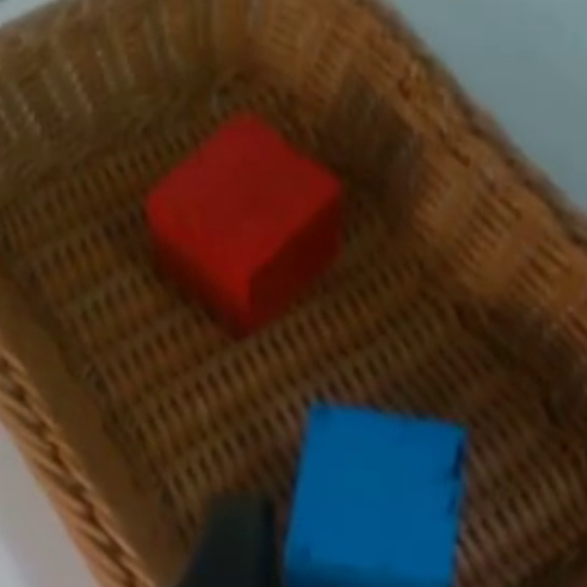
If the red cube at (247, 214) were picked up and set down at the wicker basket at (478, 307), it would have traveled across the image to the right.
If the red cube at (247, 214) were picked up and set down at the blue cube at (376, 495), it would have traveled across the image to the right.
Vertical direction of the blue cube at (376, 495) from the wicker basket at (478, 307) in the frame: down
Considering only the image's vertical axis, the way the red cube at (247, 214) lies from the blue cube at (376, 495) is up.
